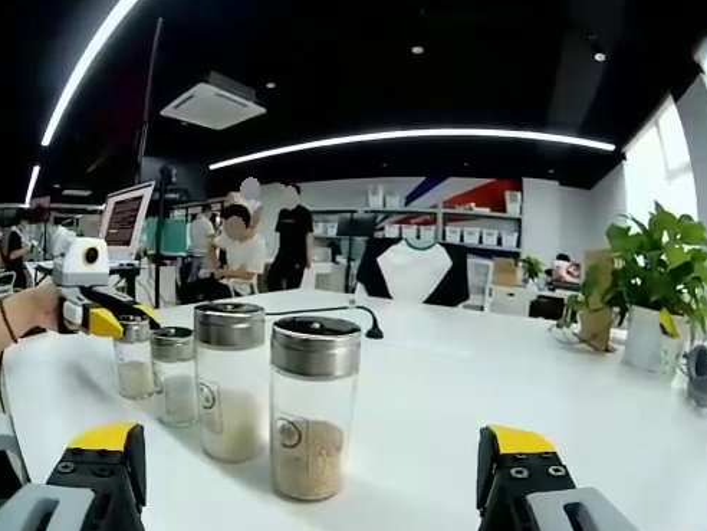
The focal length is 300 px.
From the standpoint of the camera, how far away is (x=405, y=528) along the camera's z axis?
0.14m

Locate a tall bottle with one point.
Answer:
[312, 406]

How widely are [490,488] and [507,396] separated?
0.33 m

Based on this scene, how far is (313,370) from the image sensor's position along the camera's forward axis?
0.15 meters

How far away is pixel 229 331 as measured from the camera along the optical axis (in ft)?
0.59

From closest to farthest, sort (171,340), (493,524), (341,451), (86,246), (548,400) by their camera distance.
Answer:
(493,524) < (341,451) < (171,340) < (86,246) < (548,400)

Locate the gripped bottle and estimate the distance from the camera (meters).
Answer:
(132,356), 0.242 meters

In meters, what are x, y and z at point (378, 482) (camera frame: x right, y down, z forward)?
(0.024, 0.159, 0.183)

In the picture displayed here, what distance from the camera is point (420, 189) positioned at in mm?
5132

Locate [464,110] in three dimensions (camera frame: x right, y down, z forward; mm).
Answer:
(1382, -1866, 3137)

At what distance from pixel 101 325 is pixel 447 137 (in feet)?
16.48

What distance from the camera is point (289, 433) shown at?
0.15 meters

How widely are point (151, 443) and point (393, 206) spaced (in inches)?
208.28

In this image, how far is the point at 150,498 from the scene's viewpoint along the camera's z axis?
0.12m

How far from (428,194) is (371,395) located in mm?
5097

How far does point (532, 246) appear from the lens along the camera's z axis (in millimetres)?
4228

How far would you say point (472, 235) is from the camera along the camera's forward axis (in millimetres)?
4627

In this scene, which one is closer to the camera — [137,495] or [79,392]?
[137,495]

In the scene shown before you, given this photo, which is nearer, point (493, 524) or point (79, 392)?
point (493, 524)
